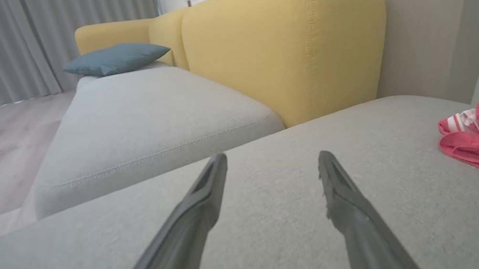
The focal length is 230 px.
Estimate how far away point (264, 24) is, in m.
0.641
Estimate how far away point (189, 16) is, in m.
1.204
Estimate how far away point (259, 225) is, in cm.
22.2
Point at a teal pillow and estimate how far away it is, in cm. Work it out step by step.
Location: (121, 58)
Endpoints: (64, 69), (169, 48)
Apparent size = √((169 − 64)² + (69 − 48)²) = 107 px
True size ≈ 66.3 cm
Distance from the camera = focal length × true size ÷ apparent size = 230 × 66.3 ÷ 107 = 142.5 cm
